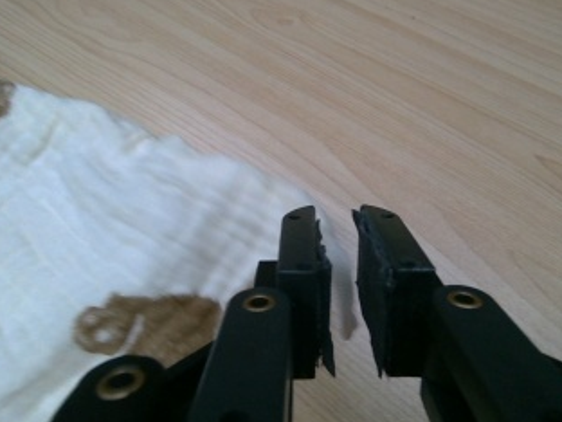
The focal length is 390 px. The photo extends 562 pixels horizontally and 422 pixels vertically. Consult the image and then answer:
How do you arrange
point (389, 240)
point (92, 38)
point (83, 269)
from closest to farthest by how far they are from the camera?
point (389, 240) → point (83, 269) → point (92, 38)

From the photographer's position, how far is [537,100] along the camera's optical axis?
0.198 metres

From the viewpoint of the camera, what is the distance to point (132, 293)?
6.01 inches

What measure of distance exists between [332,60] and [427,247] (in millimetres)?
118

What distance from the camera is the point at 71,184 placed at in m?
0.178

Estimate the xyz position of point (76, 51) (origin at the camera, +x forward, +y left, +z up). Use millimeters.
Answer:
(223, 113, 89)

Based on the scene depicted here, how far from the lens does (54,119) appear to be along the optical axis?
0.198 metres

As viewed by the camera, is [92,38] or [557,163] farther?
[92,38]

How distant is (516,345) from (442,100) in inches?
6.69

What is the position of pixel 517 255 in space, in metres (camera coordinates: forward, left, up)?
(0.156, -0.098, -0.018)

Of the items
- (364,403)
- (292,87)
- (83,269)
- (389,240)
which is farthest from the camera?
(292,87)

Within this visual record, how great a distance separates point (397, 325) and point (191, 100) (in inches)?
6.50

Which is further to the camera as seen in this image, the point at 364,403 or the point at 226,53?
the point at 226,53

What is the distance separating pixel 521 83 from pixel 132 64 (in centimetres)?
21.2

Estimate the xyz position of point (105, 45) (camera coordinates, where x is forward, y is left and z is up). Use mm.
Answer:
(224, 98, 92)

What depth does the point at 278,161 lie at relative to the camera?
182mm

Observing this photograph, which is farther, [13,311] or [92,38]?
[92,38]

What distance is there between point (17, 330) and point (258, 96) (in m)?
0.144

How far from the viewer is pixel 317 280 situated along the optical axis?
2.97 inches

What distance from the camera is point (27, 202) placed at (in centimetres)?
17.4

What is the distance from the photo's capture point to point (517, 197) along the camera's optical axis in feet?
0.555

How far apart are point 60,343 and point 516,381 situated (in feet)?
0.482

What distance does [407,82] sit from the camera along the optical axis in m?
0.206
